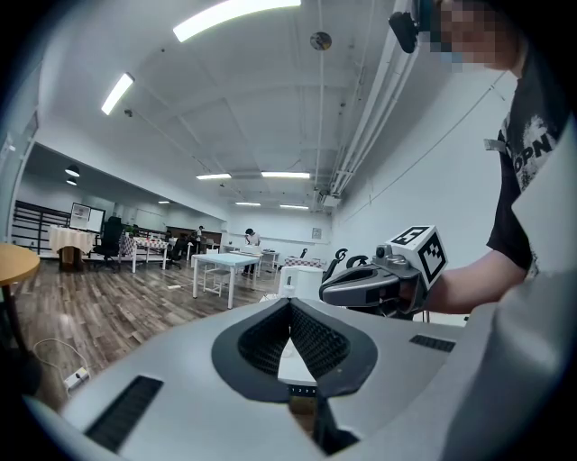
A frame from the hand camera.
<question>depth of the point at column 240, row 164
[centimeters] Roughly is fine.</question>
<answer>412 cm, roughly.</answer>
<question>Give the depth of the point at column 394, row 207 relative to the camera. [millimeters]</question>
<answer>Approximately 1665 mm.</answer>
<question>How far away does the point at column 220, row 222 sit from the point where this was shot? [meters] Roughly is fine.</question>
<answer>5.42 m or so.</answer>
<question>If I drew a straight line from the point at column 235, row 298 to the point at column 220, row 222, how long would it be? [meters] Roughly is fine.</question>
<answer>Around 3.93 m.</answer>
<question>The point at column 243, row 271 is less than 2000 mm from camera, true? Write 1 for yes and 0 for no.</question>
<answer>0</answer>
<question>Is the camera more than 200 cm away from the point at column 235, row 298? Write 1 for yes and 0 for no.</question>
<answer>1</answer>
